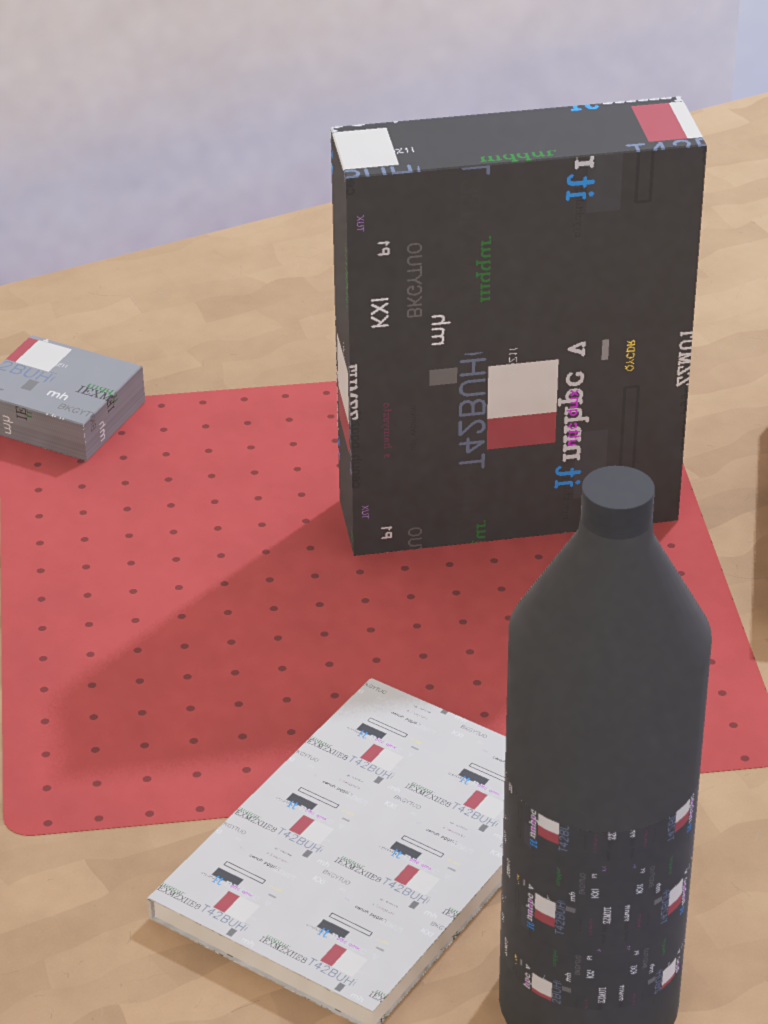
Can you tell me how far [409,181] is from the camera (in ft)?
4.503

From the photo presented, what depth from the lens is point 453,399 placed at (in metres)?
1.464

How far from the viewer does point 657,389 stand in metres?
1.484

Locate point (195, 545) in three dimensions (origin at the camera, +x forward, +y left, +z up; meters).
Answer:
(1.532, 0.113, -0.020)

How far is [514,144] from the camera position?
1391mm

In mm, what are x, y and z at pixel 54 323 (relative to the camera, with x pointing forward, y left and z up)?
(1728, 223, 128)

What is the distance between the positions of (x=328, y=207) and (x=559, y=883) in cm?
81.0

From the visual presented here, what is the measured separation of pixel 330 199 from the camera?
1.997 metres

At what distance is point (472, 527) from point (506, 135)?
249mm

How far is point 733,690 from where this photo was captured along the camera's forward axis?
142.4 cm

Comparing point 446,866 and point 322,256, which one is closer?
point 446,866

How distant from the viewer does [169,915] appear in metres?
1.282

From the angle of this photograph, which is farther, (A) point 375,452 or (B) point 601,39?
(B) point 601,39

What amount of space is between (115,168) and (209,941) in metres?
0.786

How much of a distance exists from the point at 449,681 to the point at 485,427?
15.3 centimetres

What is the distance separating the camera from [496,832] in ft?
4.314

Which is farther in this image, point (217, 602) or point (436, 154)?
point (217, 602)
